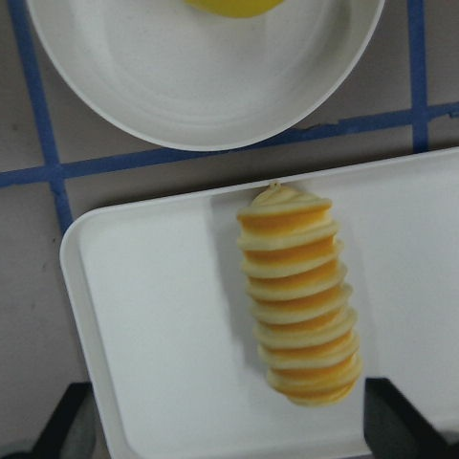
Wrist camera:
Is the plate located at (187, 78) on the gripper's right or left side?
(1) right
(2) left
(2) left
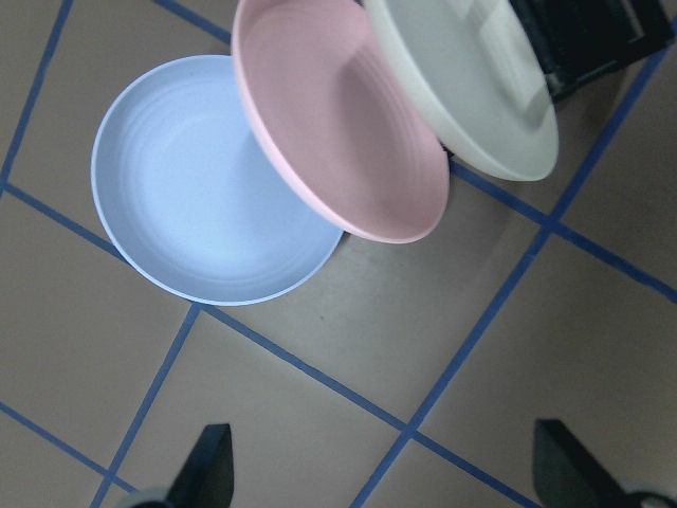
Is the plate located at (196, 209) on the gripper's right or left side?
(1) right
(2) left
(2) left
